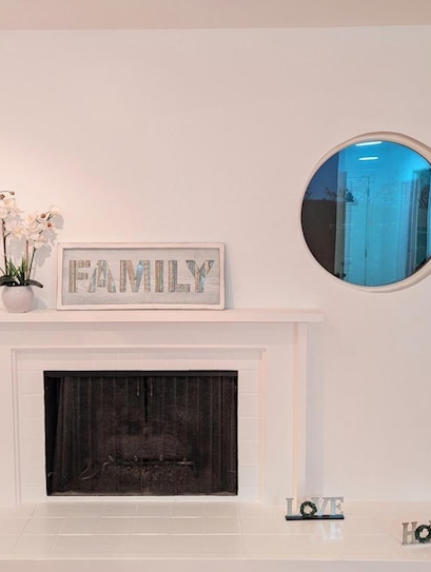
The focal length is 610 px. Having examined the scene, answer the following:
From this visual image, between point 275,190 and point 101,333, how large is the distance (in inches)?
40.6

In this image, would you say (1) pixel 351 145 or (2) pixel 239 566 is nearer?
(2) pixel 239 566

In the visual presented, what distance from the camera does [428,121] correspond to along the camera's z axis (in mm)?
2782

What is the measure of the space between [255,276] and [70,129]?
1086 millimetres

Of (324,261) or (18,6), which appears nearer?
(18,6)

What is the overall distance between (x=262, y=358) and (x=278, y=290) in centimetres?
33

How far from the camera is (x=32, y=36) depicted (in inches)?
106

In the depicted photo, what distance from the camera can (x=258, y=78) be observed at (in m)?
2.74

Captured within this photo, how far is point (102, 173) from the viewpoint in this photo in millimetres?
2771

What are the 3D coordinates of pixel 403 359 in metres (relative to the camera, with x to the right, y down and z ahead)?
(0.87, 0.34, 2.87)

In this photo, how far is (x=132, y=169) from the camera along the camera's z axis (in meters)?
2.77

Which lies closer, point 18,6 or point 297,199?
point 18,6

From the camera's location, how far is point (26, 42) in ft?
8.84

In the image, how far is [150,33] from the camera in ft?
8.87

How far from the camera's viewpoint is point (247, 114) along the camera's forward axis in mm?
2760

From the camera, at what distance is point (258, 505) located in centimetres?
284

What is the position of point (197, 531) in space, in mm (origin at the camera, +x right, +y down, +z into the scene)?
(-78, 1052, 2600)

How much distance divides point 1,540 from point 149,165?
174 centimetres

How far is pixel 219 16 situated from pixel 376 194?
108cm

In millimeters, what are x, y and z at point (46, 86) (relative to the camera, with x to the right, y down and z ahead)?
(-764, -902, 2720)

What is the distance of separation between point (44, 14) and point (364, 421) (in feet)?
7.51
